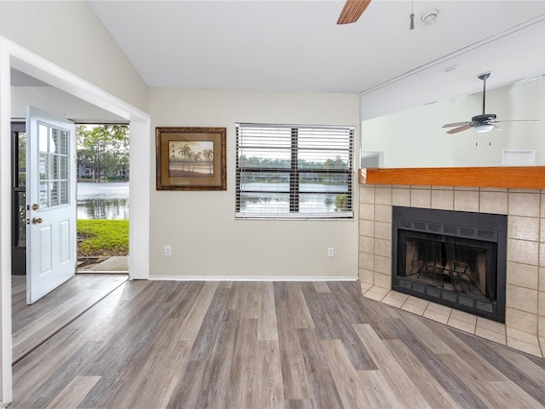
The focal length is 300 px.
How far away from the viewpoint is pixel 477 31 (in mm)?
2379

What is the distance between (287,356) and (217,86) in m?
3.04

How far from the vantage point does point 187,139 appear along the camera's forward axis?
375 centimetres

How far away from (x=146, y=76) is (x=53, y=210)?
1.82 metres

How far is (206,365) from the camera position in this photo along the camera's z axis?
204 centimetres

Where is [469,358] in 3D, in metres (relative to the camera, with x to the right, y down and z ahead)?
(1.40, 1.09, 2.07)

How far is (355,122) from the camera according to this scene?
374 cm

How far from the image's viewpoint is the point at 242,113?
374 centimetres

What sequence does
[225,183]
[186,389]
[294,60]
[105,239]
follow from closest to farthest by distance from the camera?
[186,389] → [294,60] → [225,183] → [105,239]

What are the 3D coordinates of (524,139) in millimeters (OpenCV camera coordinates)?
(1942, -499, 2225)

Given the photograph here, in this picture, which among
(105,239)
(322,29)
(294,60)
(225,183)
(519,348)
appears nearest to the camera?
(519,348)

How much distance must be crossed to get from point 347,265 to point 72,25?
3566mm

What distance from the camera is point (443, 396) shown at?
1687 mm

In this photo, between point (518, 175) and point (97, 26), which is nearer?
point (518, 175)

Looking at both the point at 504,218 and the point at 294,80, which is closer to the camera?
the point at 504,218

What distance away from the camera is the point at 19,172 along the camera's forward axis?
3.96 metres

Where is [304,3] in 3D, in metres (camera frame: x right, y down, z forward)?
(0.26, -1.58, 2.34)

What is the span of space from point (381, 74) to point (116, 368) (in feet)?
11.6

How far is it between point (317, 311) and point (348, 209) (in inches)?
56.6

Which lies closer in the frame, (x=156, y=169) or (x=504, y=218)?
(x=504, y=218)

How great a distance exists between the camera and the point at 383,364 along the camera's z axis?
2.01m

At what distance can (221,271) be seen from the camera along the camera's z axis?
3808 mm

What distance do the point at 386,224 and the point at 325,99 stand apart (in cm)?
171
